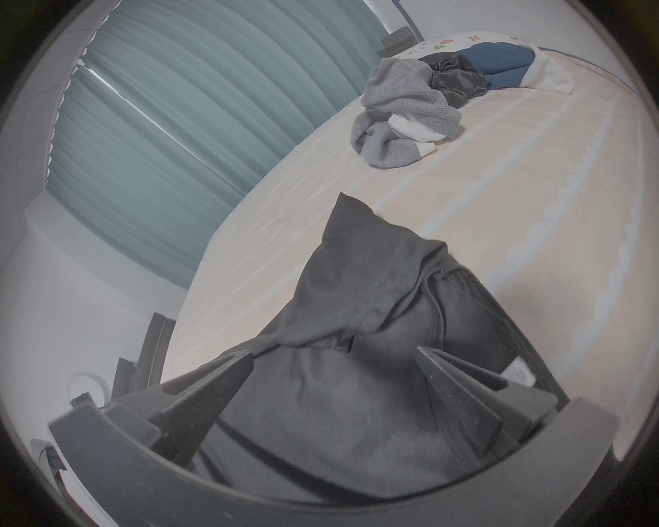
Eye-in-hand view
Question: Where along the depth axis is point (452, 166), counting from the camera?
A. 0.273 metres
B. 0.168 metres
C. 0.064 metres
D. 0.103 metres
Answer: B.

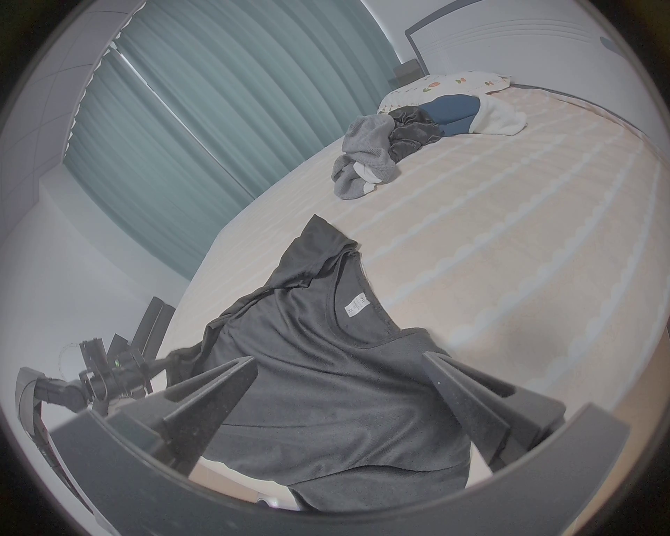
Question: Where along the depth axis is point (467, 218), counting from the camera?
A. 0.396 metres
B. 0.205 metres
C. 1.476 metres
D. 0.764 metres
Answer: B.

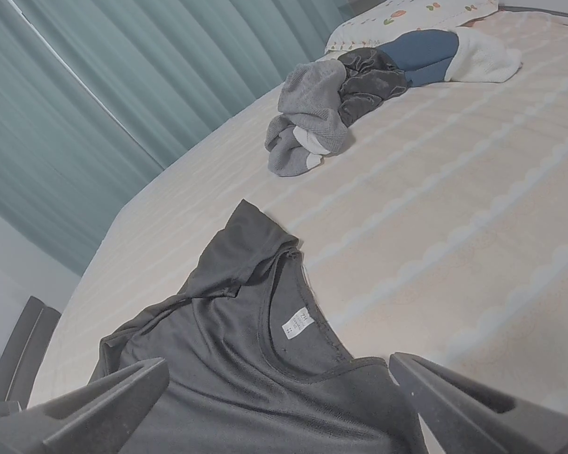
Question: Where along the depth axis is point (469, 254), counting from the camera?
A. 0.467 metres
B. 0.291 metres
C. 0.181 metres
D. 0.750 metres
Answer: C.

